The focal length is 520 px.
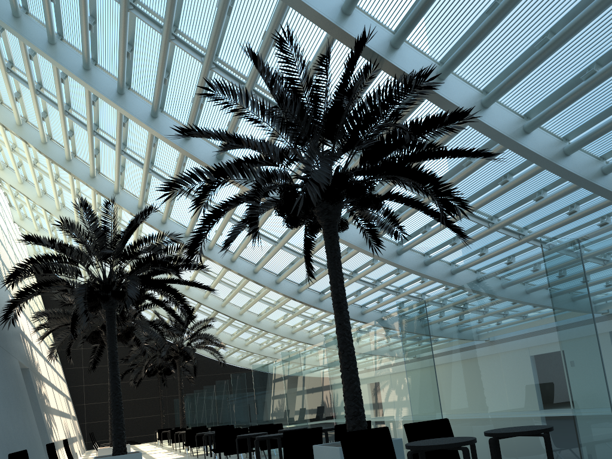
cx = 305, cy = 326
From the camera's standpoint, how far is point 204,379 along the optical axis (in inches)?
1471

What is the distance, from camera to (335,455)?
23.7ft

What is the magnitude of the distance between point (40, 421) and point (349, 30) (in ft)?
42.1

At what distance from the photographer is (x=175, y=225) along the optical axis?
19.4 meters

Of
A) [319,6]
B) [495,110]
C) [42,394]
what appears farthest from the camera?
[42,394]

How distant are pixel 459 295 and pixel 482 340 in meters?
0.76

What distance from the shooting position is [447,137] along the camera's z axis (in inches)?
400

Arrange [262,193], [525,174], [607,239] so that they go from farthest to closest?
[525,174], [262,193], [607,239]

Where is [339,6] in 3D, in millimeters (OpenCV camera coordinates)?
(549, -5207, 8474)

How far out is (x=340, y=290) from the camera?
813cm

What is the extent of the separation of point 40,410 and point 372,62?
12.6m

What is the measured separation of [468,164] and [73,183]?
51.0ft

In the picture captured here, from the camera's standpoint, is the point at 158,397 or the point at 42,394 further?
the point at 158,397

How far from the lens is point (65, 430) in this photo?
21.5 meters

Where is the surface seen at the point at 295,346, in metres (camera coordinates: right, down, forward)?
(-0.60, 1.18, 30.10)

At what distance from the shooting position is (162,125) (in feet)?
44.2

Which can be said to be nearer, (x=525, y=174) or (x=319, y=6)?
(x=319, y=6)

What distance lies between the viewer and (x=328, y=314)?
22.4 metres

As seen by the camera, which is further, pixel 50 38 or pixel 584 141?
pixel 50 38

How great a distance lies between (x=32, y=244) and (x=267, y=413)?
25.9 ft

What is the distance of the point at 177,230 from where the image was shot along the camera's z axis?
19356 millimetres

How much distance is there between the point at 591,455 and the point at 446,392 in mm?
2765

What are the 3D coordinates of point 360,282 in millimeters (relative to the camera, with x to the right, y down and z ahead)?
(1902, -1529, 18322)
